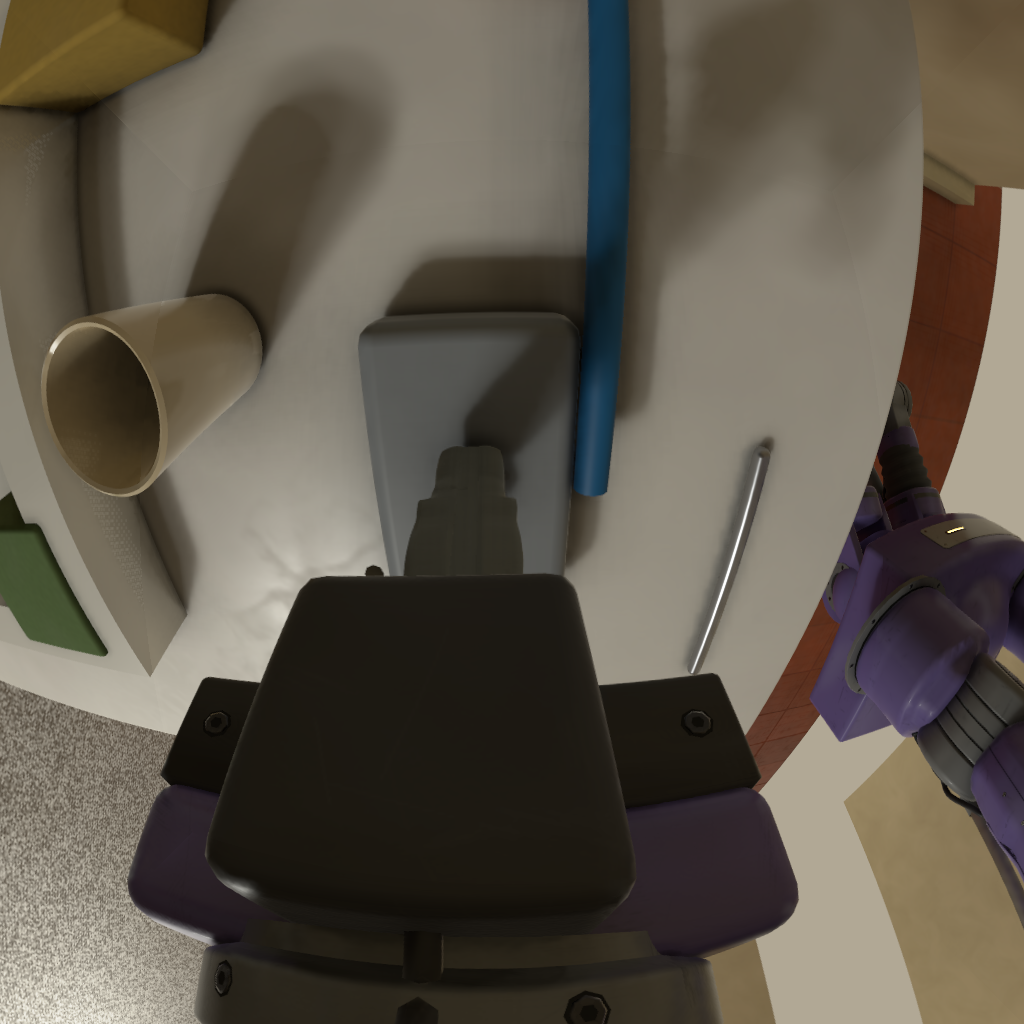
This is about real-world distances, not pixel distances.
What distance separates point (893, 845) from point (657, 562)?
4.46 m

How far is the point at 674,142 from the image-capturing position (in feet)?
0.45

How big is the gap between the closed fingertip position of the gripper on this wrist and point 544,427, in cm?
3.0

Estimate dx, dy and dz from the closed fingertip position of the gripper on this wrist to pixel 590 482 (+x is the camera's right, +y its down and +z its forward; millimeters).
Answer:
(44, 4, 11)

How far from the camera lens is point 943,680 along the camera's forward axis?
30.2 cm

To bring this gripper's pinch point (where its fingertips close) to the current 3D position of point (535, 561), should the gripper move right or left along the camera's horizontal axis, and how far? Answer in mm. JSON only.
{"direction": "right", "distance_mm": 24}

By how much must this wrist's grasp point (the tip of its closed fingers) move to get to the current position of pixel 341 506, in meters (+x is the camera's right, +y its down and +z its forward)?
(-0.067, 0.013, 0.049)

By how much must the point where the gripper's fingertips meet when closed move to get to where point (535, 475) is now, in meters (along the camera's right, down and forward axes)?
(0.023, 0.002, 0.012)

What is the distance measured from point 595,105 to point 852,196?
0.439ft

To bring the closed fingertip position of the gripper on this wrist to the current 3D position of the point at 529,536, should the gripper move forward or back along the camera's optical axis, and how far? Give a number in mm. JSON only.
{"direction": "forward", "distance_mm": 26}

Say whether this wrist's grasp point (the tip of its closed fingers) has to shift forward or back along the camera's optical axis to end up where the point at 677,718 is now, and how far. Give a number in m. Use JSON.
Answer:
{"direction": "back", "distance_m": 0.110}

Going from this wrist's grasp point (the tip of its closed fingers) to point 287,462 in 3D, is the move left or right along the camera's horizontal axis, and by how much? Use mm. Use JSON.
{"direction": "left", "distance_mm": 90}

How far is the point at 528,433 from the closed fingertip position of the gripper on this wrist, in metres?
0.02

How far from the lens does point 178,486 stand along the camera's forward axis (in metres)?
0.20

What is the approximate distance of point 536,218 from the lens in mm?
155

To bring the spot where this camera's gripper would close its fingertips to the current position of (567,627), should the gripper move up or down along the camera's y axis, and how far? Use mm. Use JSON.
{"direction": "down", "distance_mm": 27}

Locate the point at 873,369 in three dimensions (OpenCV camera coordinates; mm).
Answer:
(186, -73, 187)

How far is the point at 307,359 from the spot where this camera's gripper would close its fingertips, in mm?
87

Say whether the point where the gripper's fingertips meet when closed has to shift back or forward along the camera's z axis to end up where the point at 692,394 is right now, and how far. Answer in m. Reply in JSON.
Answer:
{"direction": "forward", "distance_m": 0.027}

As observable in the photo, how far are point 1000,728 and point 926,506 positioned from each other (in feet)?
1.59
